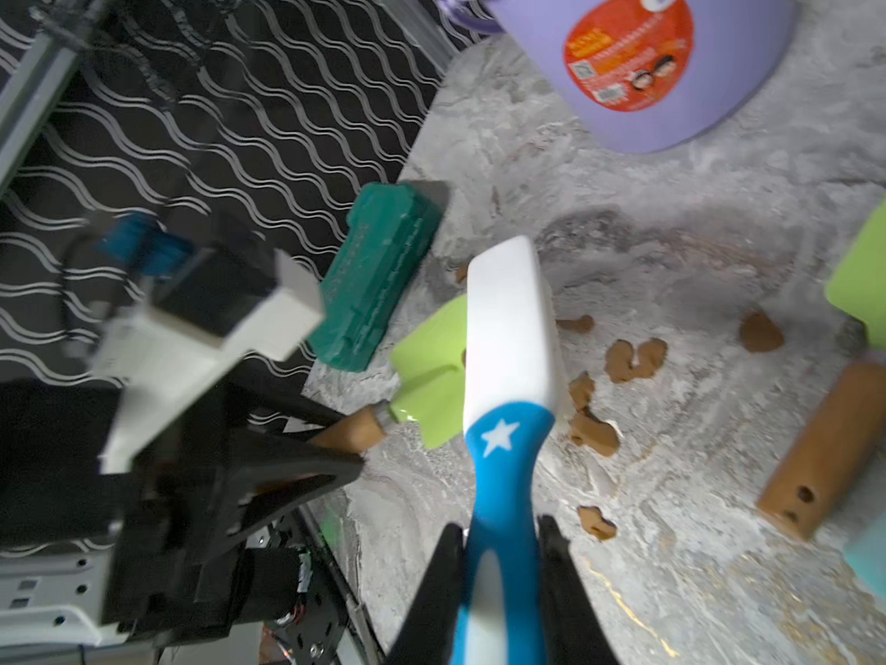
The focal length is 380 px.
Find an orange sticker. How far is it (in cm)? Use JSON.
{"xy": [630, 43], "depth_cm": 22.7}
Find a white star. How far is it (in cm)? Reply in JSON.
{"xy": [499, 437], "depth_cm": 10.9}
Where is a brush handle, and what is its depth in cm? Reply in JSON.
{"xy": [499, 624], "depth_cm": 6.9}
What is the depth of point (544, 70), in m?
0.274
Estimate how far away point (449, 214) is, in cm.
50.4
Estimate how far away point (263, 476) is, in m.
0.171
